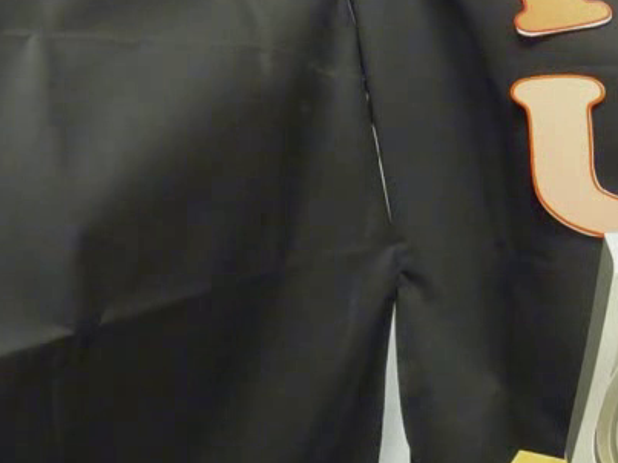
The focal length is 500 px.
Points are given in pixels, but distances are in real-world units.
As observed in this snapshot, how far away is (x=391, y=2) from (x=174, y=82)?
0.63m

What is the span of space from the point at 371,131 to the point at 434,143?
137 millimetres

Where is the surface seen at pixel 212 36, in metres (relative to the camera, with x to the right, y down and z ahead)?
(-0.144, -0.351, 0.698)

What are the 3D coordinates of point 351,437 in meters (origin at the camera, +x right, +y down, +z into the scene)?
(0.094, 0.497, 0.959)

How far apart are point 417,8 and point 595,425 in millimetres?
997

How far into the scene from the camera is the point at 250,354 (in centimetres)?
70.3

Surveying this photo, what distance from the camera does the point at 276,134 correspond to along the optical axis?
78.2 cm

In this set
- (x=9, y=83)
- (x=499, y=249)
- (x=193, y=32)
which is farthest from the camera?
(x=499, y=249)

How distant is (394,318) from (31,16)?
3.033 feet

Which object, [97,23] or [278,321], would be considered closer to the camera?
[97,23]

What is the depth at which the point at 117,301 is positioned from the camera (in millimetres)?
532

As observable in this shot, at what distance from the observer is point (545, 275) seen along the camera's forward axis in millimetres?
823

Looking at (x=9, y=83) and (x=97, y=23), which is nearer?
(x=9, y=83)

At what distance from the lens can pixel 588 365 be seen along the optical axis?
0.27 m

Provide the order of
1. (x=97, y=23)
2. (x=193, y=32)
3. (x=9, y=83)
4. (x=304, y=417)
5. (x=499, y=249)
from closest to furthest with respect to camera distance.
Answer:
(x=9, y=83) < (x=97, y=23) < (x=193, y=32) < (x=304, y=417) < (x=499, y=249)

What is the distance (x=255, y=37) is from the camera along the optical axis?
766 mm

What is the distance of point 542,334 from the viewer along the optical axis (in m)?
0.83

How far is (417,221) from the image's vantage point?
3.275ft

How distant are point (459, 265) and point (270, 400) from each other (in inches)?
19.30

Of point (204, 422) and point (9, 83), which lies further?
point (204, 422)

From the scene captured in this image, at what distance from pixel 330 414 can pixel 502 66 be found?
0.83 metres

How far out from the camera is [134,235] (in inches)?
22.00

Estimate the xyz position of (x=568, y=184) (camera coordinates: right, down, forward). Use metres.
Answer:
(0.445, -0.115, 0.774)
